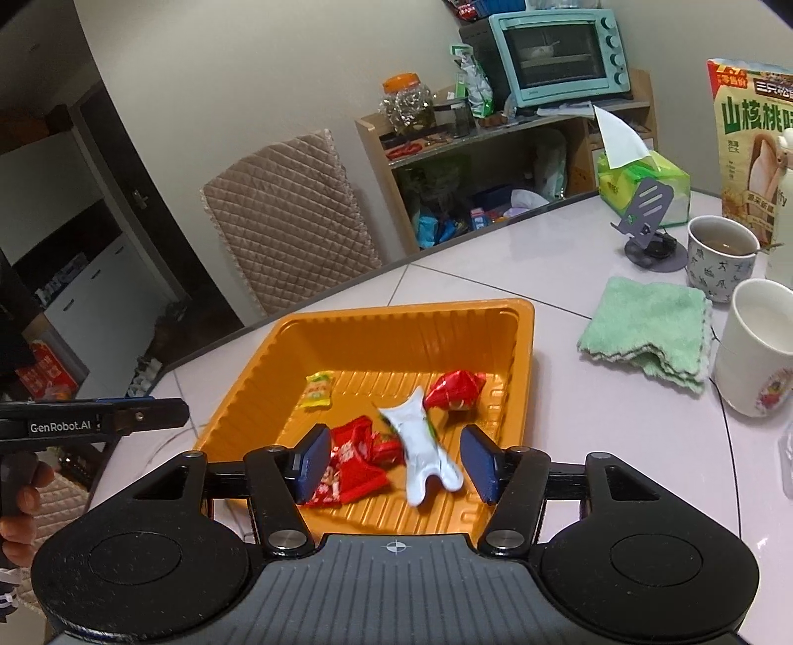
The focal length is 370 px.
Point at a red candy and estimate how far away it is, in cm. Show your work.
Location: (455, 390)
Edge pixels: (429, 388), (481, 391)
Span in pixels = sqrt((481 - 429)^2 + (391 - 388)^2) = 52 px
True span: about 4.0 cm
Distance from the camera = focal length * true span / span in pixels = 370 * 4.0 / 52 = 28.5 cm
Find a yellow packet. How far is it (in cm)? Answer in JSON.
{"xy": [317, 384], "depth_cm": 38.8}
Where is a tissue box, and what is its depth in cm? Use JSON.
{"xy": [618, 184], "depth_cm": 41.9}
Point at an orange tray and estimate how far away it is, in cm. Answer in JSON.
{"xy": [381, 352], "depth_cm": 37.3}
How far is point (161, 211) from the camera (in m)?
2.457
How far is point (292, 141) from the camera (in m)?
0.912
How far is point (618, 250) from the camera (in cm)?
40.4
